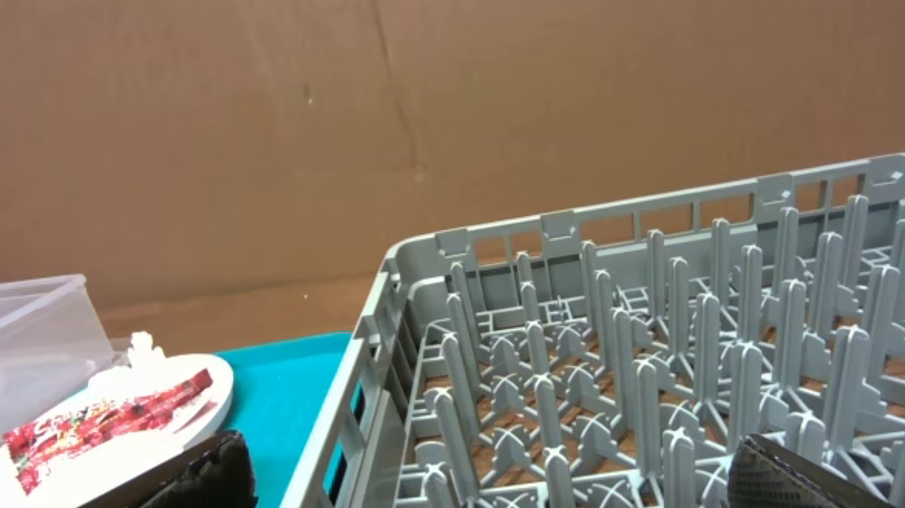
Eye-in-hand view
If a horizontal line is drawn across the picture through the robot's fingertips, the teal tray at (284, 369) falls above it.
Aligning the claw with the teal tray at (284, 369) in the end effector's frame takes 20.0 centimeters left and 21.2 centimeters down.
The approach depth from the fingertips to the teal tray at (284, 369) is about 33.0 centimeters.
